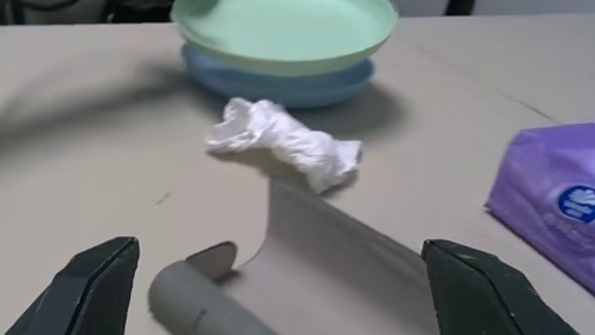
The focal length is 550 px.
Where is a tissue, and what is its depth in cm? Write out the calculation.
Location: (250, 125)
Edge pixels: (223, 120), (356, 169)
Apparent size = sqrt((356 - 223)^2 + (169 - 120)^2) = 142 px
Physical size ≈ 10.2 cm
Depth = focal length * physical size / apparent size = 550 * 10.2 / 142 = 39.5 cm
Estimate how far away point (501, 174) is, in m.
0.353
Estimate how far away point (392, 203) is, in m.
0.374
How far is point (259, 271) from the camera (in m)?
0.297
